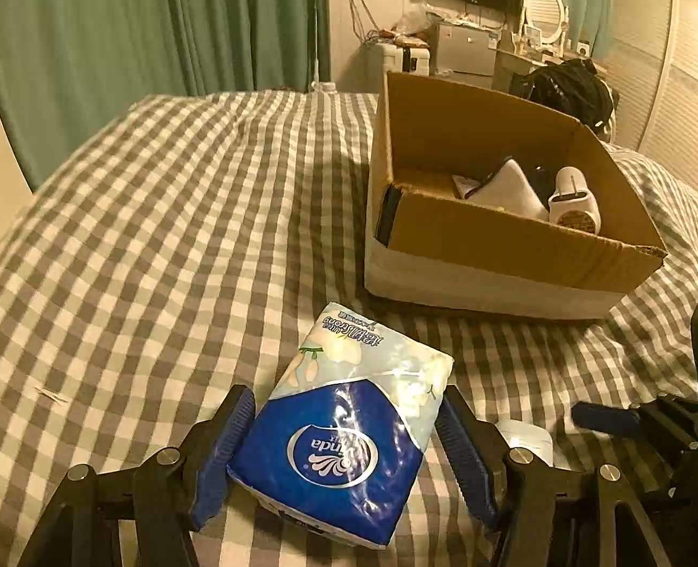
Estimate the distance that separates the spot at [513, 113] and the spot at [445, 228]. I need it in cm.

20.8 centimetres.

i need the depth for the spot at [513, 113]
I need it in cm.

26.4 centimetres.

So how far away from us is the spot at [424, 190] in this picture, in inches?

12.3 inches.

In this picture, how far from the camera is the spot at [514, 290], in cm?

19.3 centimetres.

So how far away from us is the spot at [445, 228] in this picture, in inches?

6.3 inches.

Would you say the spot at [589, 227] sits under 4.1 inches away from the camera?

No.

